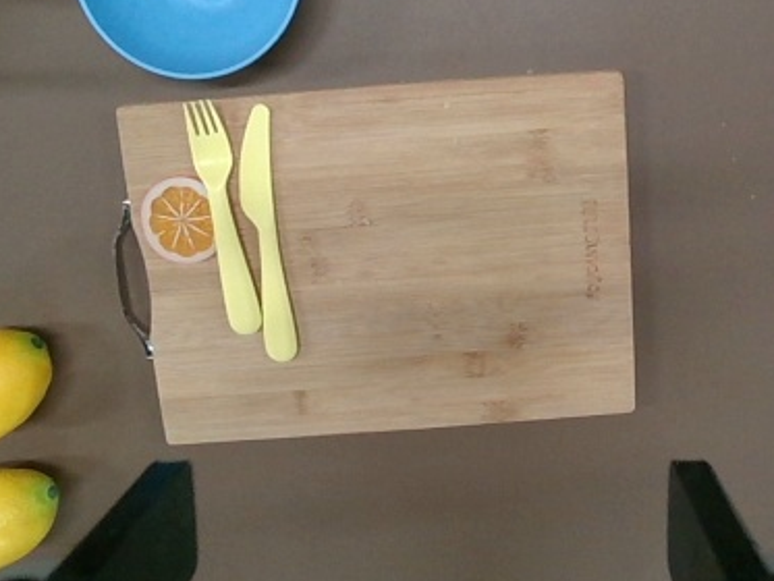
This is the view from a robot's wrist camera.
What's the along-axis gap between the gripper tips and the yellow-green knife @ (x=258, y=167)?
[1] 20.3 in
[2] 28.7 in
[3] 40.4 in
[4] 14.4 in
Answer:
4
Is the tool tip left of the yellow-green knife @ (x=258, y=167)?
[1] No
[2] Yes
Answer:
1
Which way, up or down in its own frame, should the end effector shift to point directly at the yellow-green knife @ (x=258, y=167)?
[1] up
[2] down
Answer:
1
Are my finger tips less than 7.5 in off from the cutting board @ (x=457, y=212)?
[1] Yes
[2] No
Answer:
2
